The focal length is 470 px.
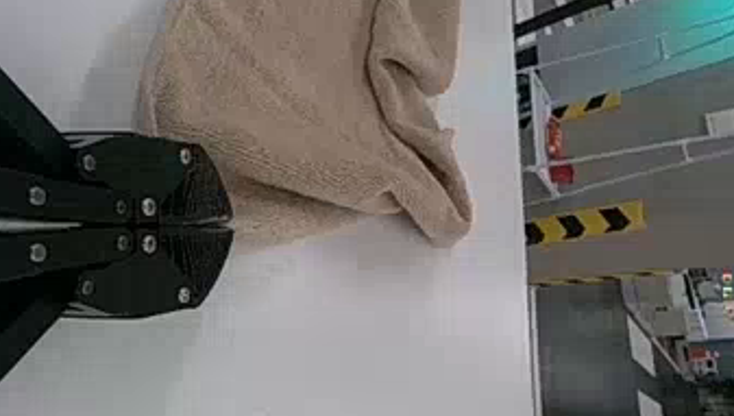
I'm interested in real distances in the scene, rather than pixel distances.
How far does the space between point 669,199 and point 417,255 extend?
196.3cm

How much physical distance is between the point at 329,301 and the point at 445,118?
27.1 centimetres

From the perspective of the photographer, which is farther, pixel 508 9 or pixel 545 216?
pixel 545 216

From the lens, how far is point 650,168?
6.438 ft

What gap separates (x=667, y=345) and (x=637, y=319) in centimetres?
339.1

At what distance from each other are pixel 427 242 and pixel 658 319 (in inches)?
326.56

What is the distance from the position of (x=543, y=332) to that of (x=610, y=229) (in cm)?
131.3

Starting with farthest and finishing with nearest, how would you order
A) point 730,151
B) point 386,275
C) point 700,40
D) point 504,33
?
point 700,40, point 730,151, point 504,33, point 386,275

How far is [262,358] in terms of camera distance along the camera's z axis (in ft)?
0.850

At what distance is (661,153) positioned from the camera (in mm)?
2021

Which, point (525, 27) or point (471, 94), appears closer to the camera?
point (471, 94)

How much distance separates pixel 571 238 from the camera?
7.092ft

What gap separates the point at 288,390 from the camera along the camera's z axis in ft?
0.877

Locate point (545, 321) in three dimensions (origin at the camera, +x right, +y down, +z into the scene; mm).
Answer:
(1245, 790, 3206)

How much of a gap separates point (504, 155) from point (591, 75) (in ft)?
7.088

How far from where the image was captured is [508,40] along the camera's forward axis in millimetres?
742

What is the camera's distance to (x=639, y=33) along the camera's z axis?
2388 millimetres

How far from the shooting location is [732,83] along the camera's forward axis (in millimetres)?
1953

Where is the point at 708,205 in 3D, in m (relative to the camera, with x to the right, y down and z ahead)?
(1.388, -0.009, 1.838)

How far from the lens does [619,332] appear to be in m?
5.489

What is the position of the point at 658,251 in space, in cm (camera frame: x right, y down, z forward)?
(144.7, 21.6, 225.6)

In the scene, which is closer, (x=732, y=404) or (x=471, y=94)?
(x=471, y=94)

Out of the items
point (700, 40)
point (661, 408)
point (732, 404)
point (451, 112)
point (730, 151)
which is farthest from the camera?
point (732, 404)
